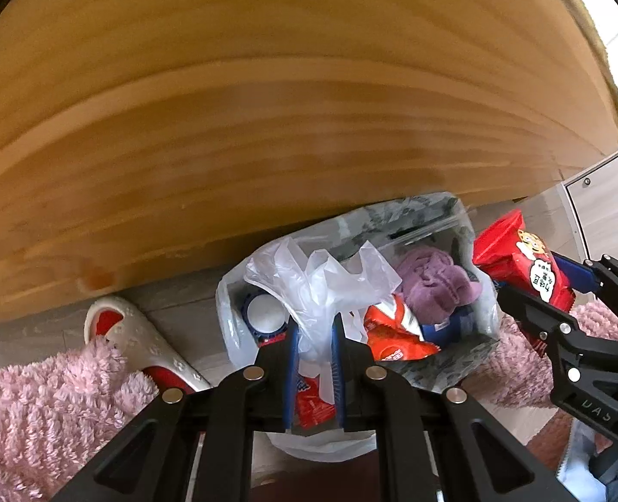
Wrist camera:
### Is the spot at [466, 283] further back in the scene than the spot at [257, 193]?
Yes.

### Looking at this photo, what's the depth of the spot at [324, 301]?
11.8cm.

### Which of these two is further from the camera: the spot at [375, 46], the spot at [478, 161]?
The spot at [478, 161].

